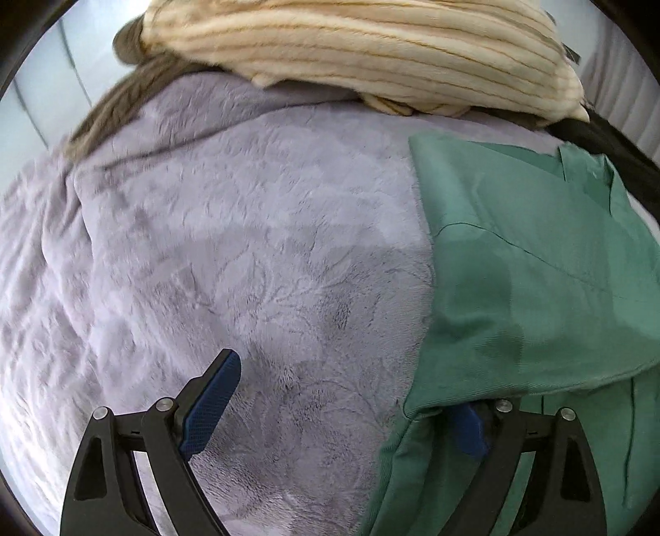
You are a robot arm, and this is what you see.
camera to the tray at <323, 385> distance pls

I can't spot any tray.

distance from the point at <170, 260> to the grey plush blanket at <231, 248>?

The distance separating the point at <170, 260> and the grey plush blanket at <231, 248> is roughly 44 mm.

